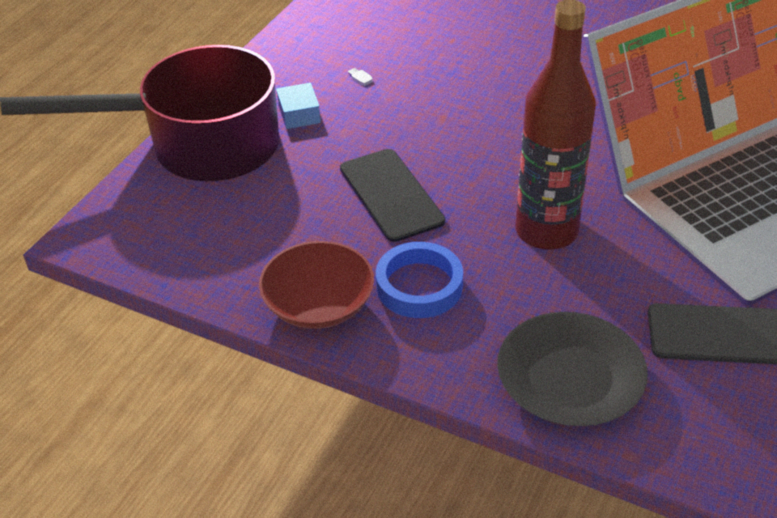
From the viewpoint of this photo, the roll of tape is 1.17 metres away.
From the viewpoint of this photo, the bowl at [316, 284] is 1.22 metres away.
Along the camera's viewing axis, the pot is 1.46 metres out.
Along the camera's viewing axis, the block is 1.43 metres out.
